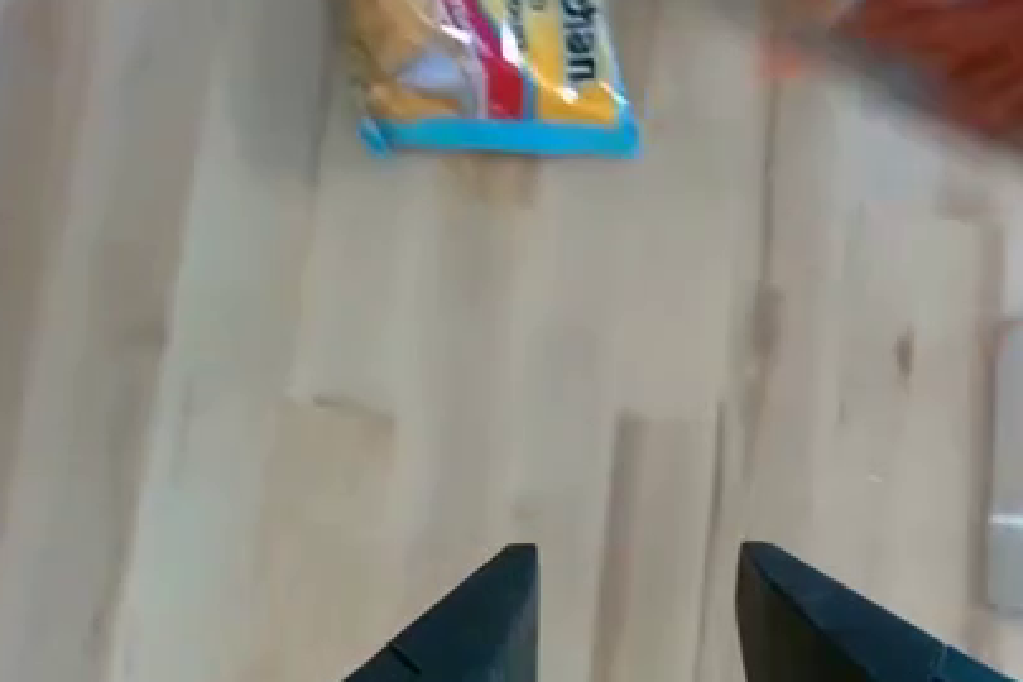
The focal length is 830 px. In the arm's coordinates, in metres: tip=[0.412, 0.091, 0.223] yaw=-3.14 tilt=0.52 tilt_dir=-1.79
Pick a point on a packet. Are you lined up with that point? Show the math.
Packet: at (486, 71)
Where the gripper would land: (536, 578)
Gap right in the picture ≈ -0.025 m
Gap up in the picture ≈ 0.189 m
Picture right, in the arm's axes = (cos(yaw), sin(yaw)) = (cos(-3.14), sin(-3.14)) = (-1.000, -0.002)
Picture up, in the arm's axes = (-sin(yaw), cos(yaw)) = (0.002, -1.000)
Move = gap right · picture right + gap up · picture up = -0.025 · (-1.000, -0.002) + 0.189 · (0.002, -1.000) = (0.025, -0.189) m
Target = tip + move = (0.412, 0.091) + (0.025, -0.189) = (0.437, -0.098) m
Length of the move = √(0.025² + (-0.189)²) = 0.191 m
Lined up (within 0.02 m)? 0.191 ≥ 0.02, so no
